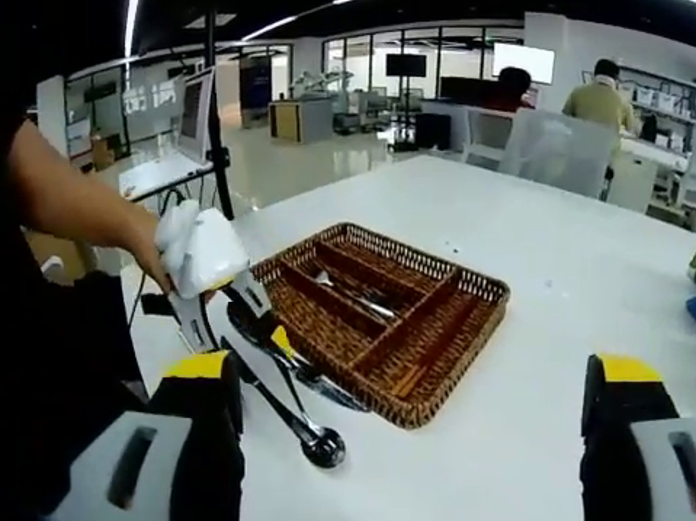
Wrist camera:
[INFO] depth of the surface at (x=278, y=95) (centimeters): 584.8
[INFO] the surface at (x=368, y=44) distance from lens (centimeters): 514.0
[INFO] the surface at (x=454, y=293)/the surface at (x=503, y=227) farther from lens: surface at (x=503, y=227)
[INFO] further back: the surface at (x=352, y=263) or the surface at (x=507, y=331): surface at (x=352, y=263)
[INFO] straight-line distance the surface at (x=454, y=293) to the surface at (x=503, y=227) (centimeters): 30.9
